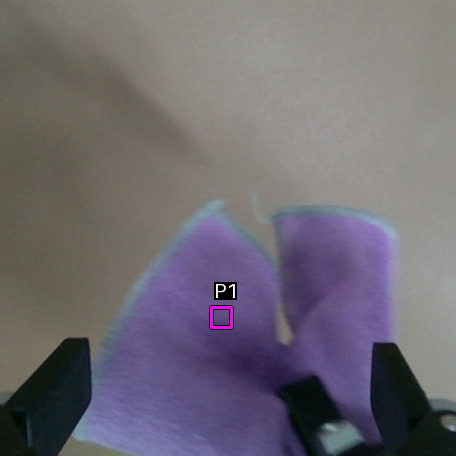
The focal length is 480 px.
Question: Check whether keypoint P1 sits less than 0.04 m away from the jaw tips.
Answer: No.

